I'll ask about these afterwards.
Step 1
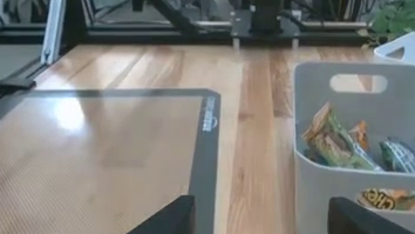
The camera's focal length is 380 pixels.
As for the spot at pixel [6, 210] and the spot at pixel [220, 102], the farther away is the spot at pixel [220, 102].
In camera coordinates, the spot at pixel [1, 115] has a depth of 19.4 inches.
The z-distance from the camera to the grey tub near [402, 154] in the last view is 13.1 inches.
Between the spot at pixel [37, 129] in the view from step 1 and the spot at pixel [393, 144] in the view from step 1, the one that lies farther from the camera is the spot at pixel [37, 129] in the view from step 1.
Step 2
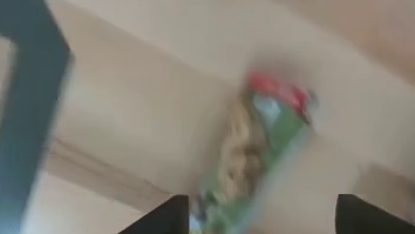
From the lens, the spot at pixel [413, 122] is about 7.5 inches away.
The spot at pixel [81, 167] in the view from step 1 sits 15.0 inches from the camera.
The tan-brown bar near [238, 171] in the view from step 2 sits 7.3 inches from the camera.
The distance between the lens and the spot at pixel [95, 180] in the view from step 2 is 8.2 inches.
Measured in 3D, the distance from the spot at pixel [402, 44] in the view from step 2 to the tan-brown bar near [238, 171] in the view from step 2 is 3.9 inches.
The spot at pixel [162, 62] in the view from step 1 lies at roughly 25.8 inches from the camera.
